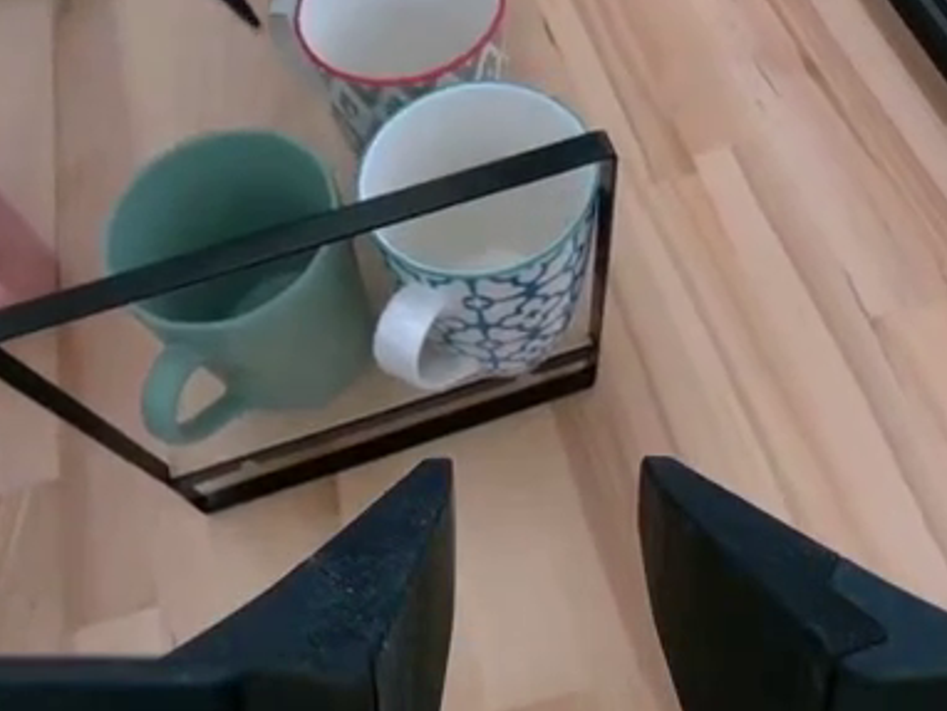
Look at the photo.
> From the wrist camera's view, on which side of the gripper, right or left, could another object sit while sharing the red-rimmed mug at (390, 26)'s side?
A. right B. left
B
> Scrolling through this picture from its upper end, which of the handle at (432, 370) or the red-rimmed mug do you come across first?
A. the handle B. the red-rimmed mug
B
